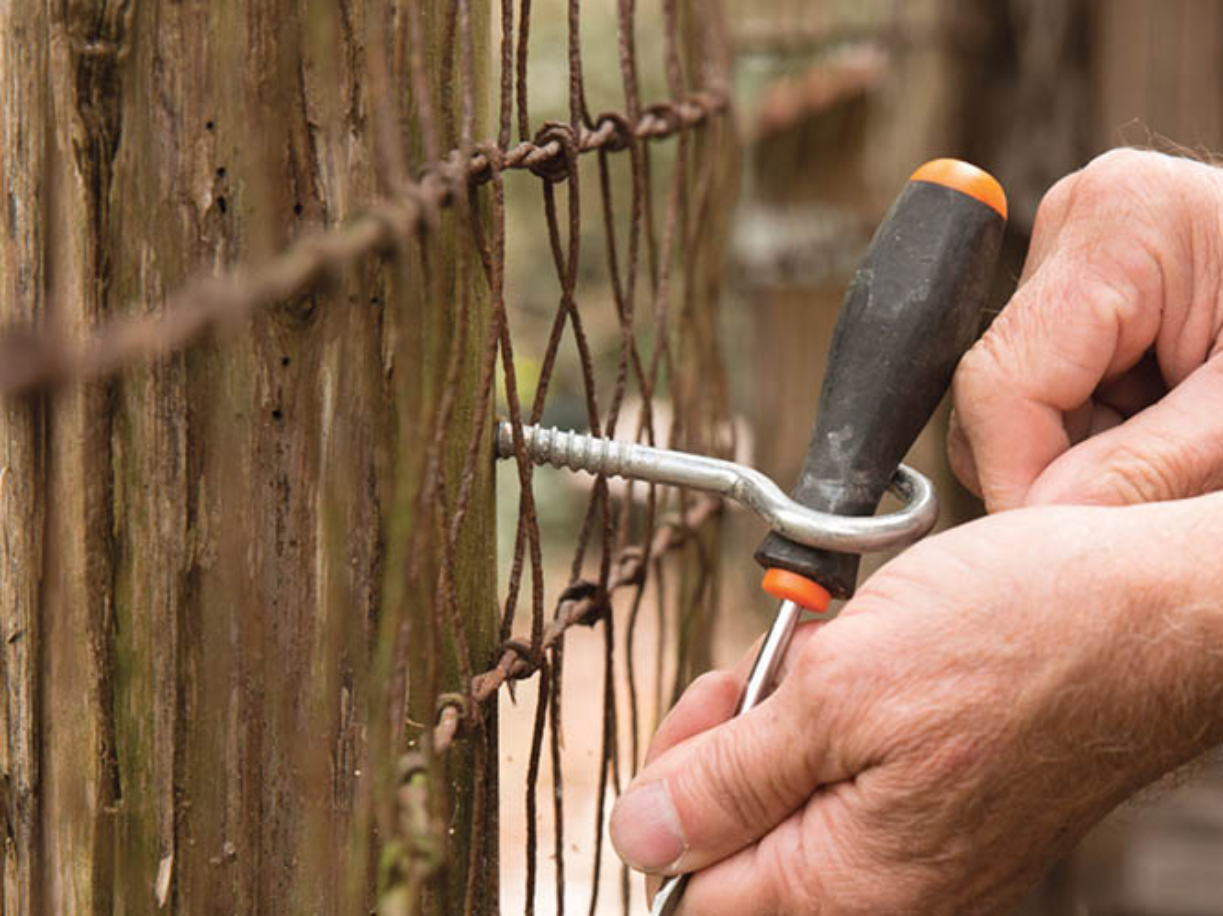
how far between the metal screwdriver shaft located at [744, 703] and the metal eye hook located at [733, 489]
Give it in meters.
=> Estimated: 0.051 m.
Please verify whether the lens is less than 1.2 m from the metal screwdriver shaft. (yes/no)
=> yes
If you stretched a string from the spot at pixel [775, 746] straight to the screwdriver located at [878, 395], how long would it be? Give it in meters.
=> 0.089 m or so.
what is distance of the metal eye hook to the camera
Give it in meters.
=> 0.631 m, roughly.
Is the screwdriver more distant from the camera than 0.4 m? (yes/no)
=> yes
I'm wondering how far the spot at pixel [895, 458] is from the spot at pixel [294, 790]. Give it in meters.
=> Roughly 0.171 m.
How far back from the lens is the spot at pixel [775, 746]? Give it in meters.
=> Looks like 0.610 m.
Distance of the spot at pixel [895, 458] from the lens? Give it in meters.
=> About 0.637 m from the camera.
